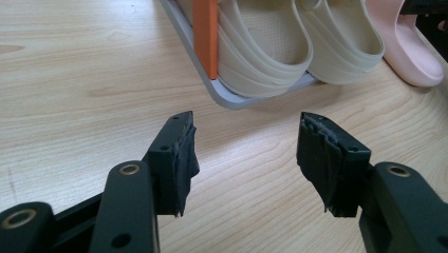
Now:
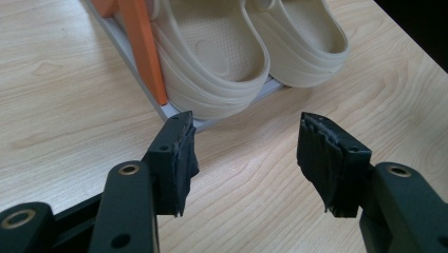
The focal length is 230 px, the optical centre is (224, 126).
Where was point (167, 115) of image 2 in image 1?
[216, 89]
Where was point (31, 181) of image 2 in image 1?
[102, 124]
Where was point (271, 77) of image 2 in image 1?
[307, 71]
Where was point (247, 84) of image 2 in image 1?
[293, 68]
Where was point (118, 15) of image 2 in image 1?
[181, 0]
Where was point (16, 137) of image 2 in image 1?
[92, 87]
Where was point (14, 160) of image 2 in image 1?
[90, 105]
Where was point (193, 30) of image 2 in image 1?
[246, 18]
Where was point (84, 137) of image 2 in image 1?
[144, 96]
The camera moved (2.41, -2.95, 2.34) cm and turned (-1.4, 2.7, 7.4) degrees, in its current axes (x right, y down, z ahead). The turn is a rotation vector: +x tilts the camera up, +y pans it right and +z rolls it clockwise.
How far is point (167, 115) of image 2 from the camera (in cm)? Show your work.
Match in image 1: (216, 89)
Lens distortion: small
Corrected for the turn = (216, 89) rotated by (1.4, -2.7, -7.4) degrees = (200, 85)
Shift in x = 200 - 167 = 33 px
Pixels from centre = 200 - 224 = -24 px
Depth = (focal length · move right - pixels from centre · move ahead) / shift = (230 · 2.41 - (-24) · 2.34) / 33 = (554.3 - (-56.16)) / 33 = 610.46 / 33 = 18.5 cm
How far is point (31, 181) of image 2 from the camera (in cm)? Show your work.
Match in image 1: (102, 124)
Lens distortion: small
Corrected for the turn = (102, 124) rotated by (1.4, -2.7, -7.4) degrees = (88, 135)
Shift in x = 88 - 31 = 57 px
Pixels from centre = 88 - 224 = -136 px
Depth = (focal length · move right - pixels from centre · move ahead) / shift = (230 · 2.41 - (-136) · 2.34) / 57 = (554.3 - (-318.24)) / 57 = 872.54 / 57 = 15.3 cm
